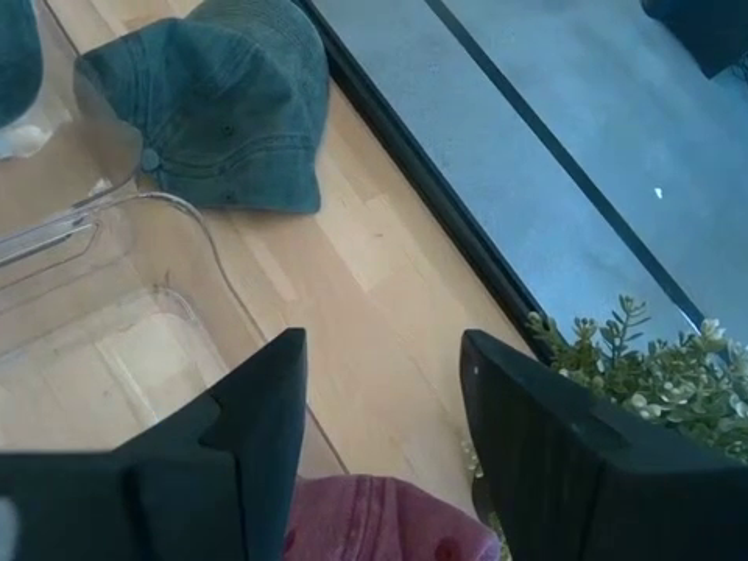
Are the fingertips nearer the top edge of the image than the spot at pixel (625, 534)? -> yes
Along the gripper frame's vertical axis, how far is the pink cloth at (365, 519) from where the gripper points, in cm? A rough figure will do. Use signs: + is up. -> -9
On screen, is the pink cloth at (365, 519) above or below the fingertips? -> below
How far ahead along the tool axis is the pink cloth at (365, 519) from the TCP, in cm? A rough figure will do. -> 4
